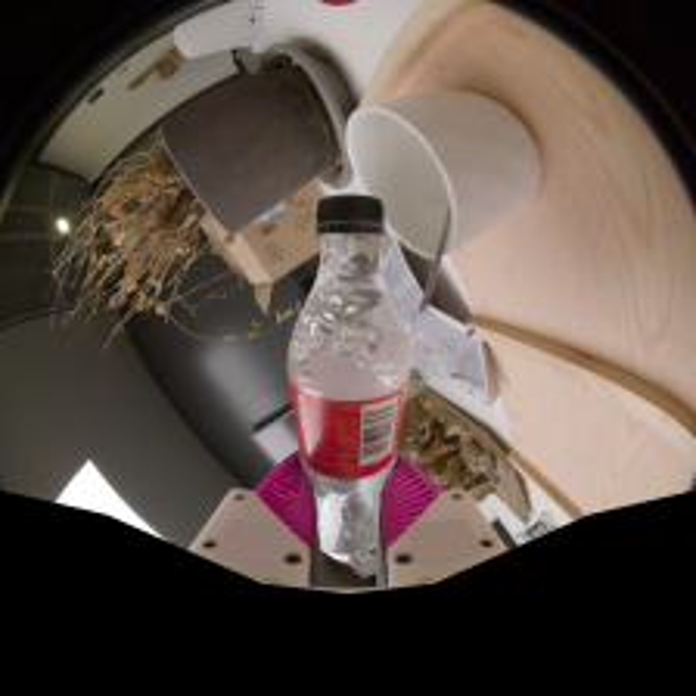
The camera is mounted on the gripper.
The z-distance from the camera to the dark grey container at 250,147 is 21 centimetres.
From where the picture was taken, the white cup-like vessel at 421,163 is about 14 centimetres away.
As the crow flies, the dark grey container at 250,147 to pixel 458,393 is 56 centimetres.
